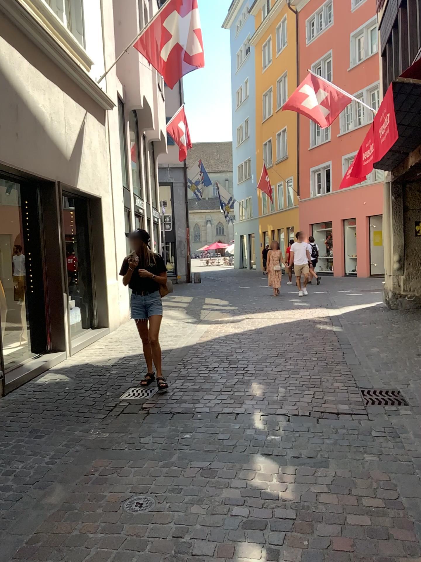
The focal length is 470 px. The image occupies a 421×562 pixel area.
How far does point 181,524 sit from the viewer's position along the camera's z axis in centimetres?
237

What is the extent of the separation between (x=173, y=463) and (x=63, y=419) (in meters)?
1.33

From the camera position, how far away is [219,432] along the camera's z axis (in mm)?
3559

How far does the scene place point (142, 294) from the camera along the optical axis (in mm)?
4863

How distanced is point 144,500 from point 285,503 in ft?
2.55

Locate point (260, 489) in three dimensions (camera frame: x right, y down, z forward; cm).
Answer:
(28, 120, 268)

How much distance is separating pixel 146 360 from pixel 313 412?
1.82 meters

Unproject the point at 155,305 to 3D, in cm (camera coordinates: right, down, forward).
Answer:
(-58, 27, 491)

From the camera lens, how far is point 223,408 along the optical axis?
4078mm

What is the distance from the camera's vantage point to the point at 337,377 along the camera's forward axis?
488cm

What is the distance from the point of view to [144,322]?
16.0 ft

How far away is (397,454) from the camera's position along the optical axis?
10.2 ft

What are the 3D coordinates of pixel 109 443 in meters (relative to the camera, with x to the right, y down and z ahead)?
(-0.75, 1.21, 3.46)

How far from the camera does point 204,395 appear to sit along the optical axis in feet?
14.6

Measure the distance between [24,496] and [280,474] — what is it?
5.04ft

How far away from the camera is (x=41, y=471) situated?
10.0ft

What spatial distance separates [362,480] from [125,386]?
2730 millimetres
